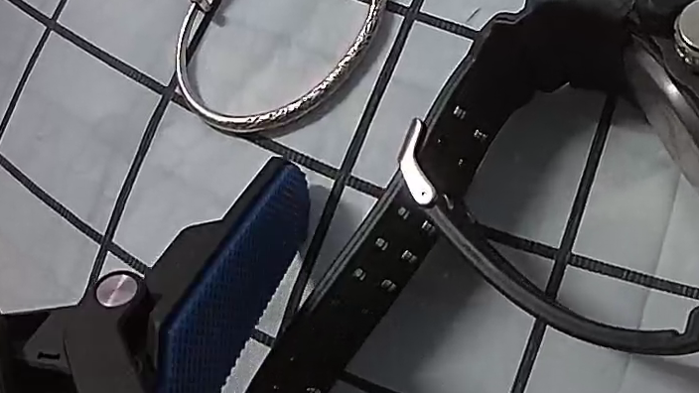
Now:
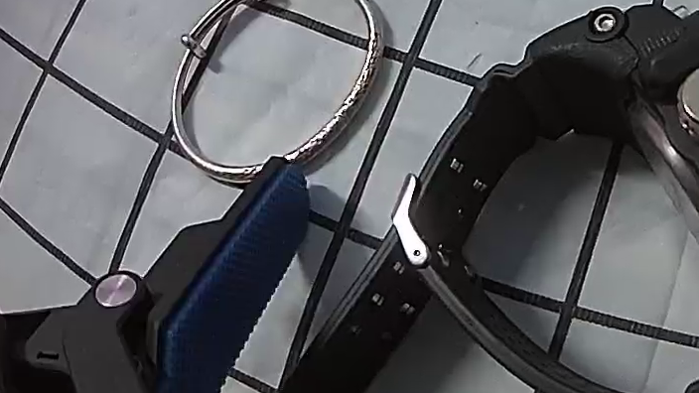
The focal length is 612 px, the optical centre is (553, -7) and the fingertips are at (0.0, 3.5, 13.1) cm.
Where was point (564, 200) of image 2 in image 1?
[559, 151]
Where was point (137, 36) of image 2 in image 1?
out of view
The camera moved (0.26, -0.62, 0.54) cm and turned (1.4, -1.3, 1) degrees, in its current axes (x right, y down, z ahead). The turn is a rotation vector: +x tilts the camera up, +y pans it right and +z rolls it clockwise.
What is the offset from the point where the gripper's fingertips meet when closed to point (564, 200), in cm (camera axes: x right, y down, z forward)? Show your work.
In image 1: (559, 151)
Lens distortion: too large to triangulate
Estimated depth ~ 11.7 cm
Right of the camera = (x - centre x) * depth / focal length = (564 - 553) * 11.7 / 612 = 0.2 cm
Down from the camera = (y - centre y) * depth / focal length = (200 - (-7)) * 11.7 / 612 = 4.0 cm
Offset = (right, down, depth) - fingertips = (0.2, 4.0, 11.7) - (0.0, 3.5, 13.1) = (0.2, 0.5, -1.4) cm
Between the fingers? yes
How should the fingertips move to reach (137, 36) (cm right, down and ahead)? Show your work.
In image 1: out of view, so can't triangulate
Estimated depth ~ 12.6 cm
Right of the camera ~ -10.3 cm
Down from the camera ~ 1.1 cm
Offset = (right, down, depth) - fingertips = (-10.3, 1.1, 12.6) - (0.0, 3.5, 13.1) = (-10.3, -2.4, -0.5) cm
Between the fingers? no
